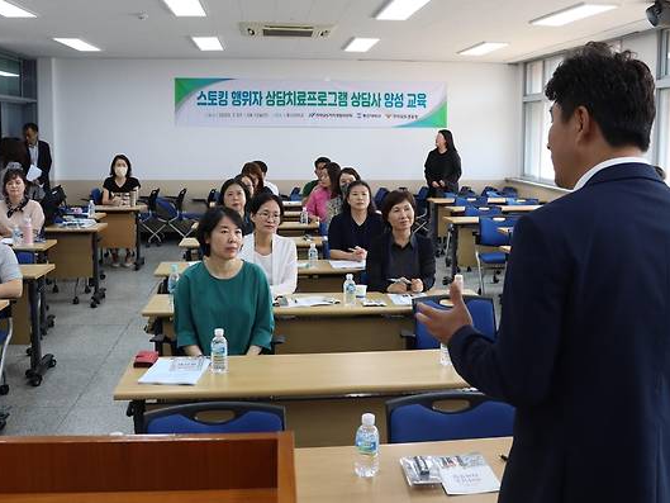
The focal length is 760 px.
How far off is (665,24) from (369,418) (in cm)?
665

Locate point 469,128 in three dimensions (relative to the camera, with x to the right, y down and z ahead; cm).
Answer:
(249, -228, 1422)

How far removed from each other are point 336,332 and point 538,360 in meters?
3.49

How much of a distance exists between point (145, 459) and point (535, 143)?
1343cm

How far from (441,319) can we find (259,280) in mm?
2585

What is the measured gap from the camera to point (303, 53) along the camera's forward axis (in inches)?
504

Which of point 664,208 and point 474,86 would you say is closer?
point 664,208

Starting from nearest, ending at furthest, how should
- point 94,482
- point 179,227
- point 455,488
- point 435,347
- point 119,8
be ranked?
point 94,482, point 455,488, point 435,347, point 119,8, point 179,227

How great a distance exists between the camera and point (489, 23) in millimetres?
9237

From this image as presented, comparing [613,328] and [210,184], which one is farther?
[210,184]

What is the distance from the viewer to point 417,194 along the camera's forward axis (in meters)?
13.7

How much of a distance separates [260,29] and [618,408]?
919cm

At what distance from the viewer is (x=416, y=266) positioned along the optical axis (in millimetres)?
5405

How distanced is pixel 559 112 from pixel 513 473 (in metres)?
0.72

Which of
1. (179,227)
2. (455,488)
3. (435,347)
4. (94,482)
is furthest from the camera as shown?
(179,227)

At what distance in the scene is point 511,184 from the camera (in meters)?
14.1

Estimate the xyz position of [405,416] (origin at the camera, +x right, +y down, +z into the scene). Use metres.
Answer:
(0.24, 0.57, 2.64)

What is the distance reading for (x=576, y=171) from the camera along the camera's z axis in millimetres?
1484

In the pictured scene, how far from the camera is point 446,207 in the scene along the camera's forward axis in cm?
1121

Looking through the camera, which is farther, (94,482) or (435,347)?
(435,347)

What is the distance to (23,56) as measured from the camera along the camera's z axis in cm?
1281

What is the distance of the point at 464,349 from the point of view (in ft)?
4.93

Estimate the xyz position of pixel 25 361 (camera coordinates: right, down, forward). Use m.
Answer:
(-2.49, 0.89, 6.11)
